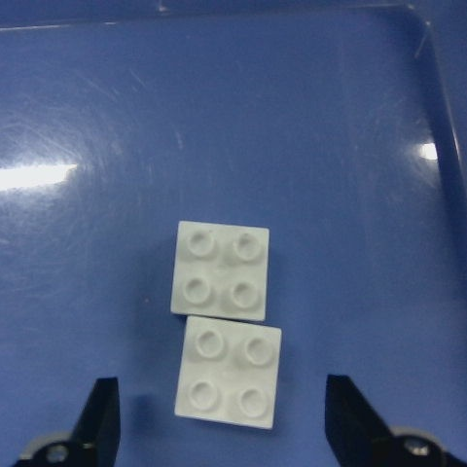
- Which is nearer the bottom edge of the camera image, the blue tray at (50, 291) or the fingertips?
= the fingertips
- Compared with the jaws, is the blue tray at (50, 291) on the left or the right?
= left
